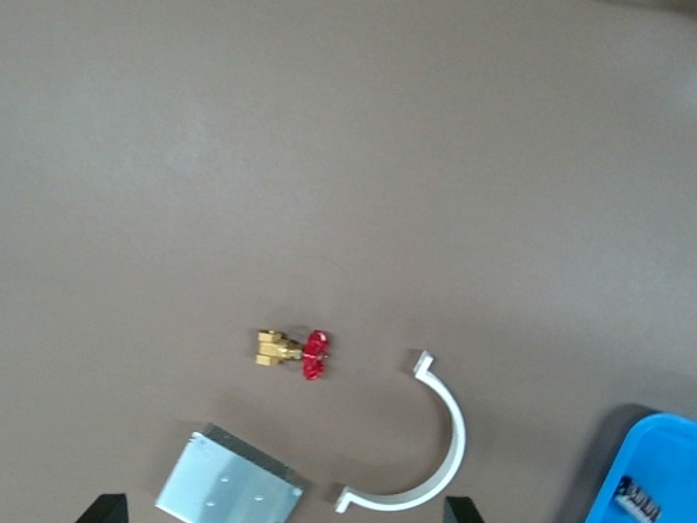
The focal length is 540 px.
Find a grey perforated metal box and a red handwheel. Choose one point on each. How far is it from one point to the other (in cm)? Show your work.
Grey perforated metal box: pixel (229, 490), depth ≈ 56.8 cm
Red handwheel: pixel (316, 348), depth ≈ 53.5 cm
Offset across the image ≈ 17.9 cm
Depth offset = 56.8 - 53.5 = 3.3 cm
Distance = √(offset across the image² + depth offset²) = √(17.9² + 3.3²) = 18.2 cm
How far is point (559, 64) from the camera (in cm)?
52.0
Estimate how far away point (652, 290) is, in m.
0.552
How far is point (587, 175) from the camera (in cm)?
53.6
